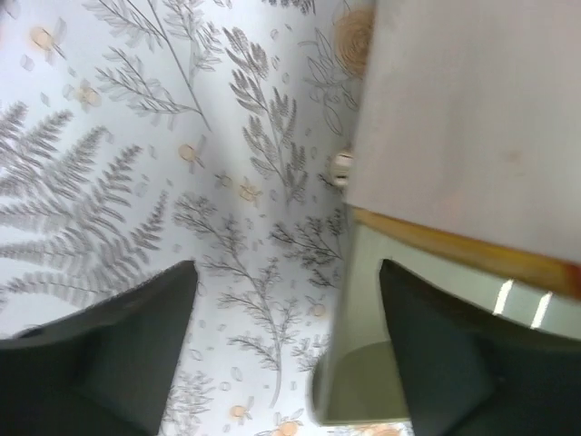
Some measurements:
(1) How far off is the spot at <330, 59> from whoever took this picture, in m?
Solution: 0.218
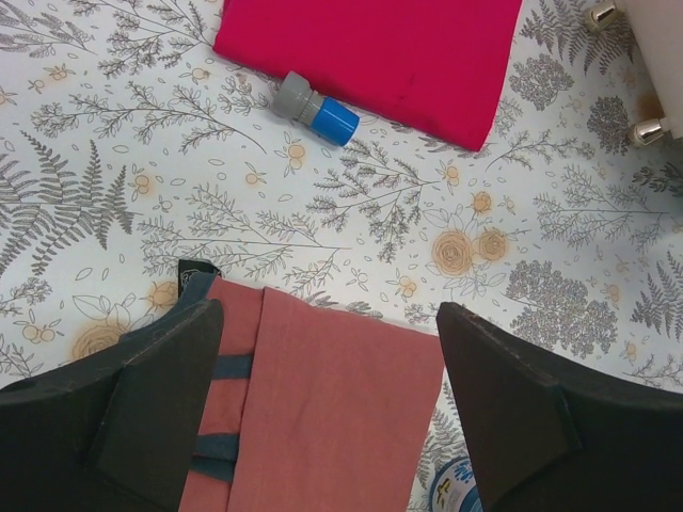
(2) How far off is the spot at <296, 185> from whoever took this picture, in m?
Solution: 0.330
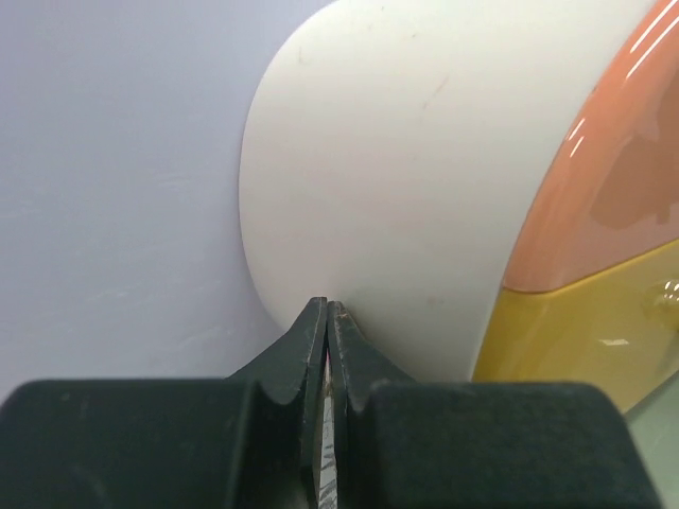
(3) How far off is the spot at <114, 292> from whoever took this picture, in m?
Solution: 0.206
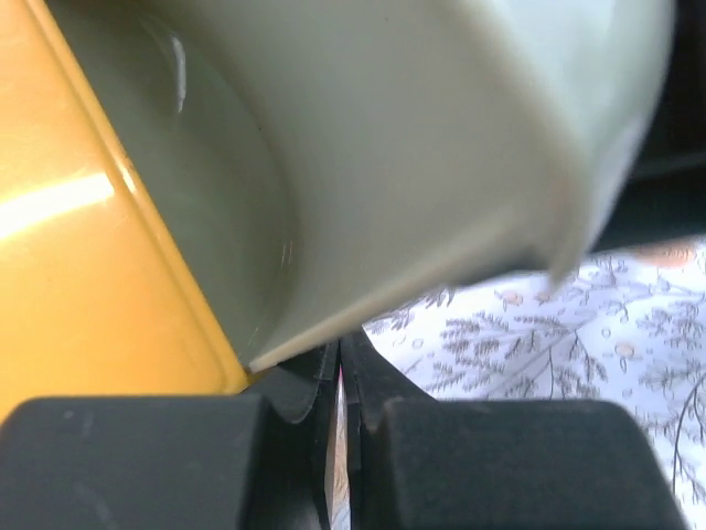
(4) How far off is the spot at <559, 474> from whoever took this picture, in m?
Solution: 0.030
